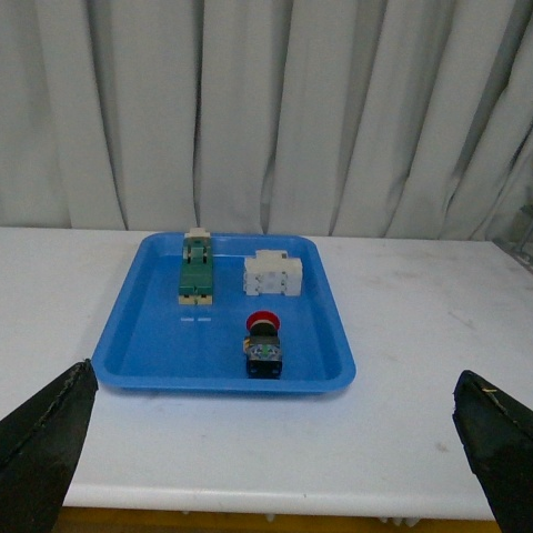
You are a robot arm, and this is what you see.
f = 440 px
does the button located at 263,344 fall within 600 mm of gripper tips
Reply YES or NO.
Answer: YES.
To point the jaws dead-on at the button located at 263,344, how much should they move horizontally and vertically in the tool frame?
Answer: 28 mm right, 228 mm down.
